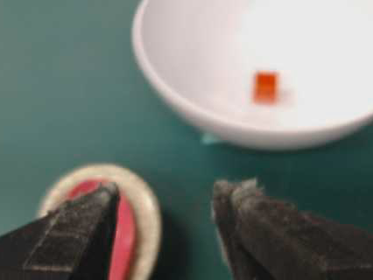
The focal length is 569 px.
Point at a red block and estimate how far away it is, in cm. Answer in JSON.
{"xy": [265, 87], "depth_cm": 34.1}
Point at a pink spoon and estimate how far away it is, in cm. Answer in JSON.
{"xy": [122, 247], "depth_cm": 29.1}
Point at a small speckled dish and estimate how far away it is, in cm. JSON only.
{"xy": [147, 221], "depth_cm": 29.3}
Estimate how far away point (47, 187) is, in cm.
33.9
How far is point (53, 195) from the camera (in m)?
0.30
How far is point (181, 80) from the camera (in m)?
0.35
